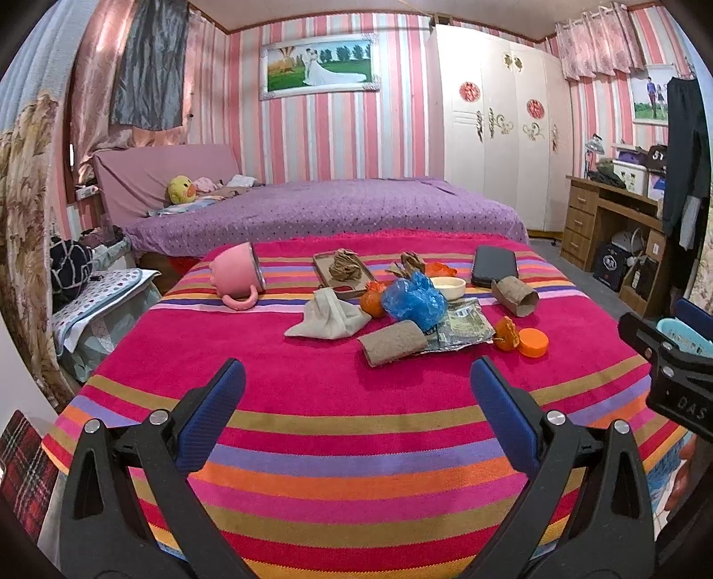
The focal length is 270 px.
The scene depth at pixel (559, 245) is 2.24 m.
As far as I can tell, the striped blanket located at (357, 401) is 0.21 m from the camera.
The distance from the camera to pixel (443, 109) comes out to 2.04 m.
Pixel (147, 140) sits 1.35 m from the camera.
As far as I can tell, pixel (384, 458) is 0.17 m from the camera.
